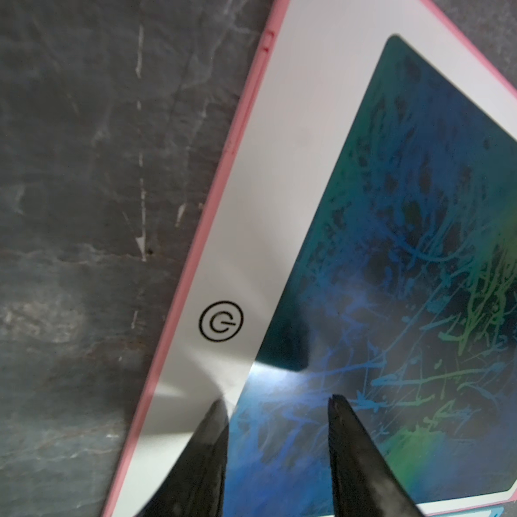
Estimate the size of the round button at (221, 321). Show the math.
Real size ≈ 1.3 cm
Opposite edges: (199, 321), (242, 321)
Apparent size = 242 − 199 = 43 px
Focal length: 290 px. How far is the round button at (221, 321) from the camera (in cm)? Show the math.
Depth = focal length × real size / apparent size = 290 × 1.3 / 43 = 8.8 cm
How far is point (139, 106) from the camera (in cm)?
6.5
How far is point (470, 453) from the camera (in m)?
0.169
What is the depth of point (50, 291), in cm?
7.1
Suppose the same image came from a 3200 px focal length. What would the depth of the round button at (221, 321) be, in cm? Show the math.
Depth = focal length × real size / apparent size = 3200 × 1.3 / 43 = 96.7 cm
